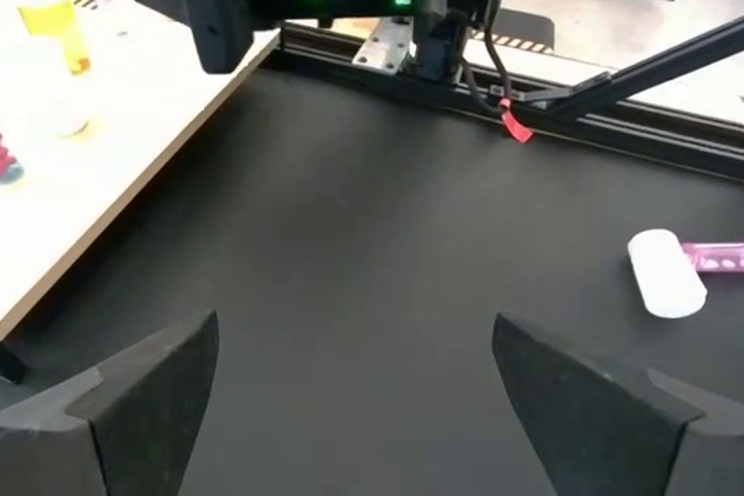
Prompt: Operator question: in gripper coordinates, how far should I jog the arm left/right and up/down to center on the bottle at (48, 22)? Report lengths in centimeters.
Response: To center the bottle at (48, 22) on the tool axis, the gripper moves 22.6 cm left and 10.7 cm up.

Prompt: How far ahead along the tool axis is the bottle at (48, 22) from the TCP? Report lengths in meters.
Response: Around 0.295 m to go.

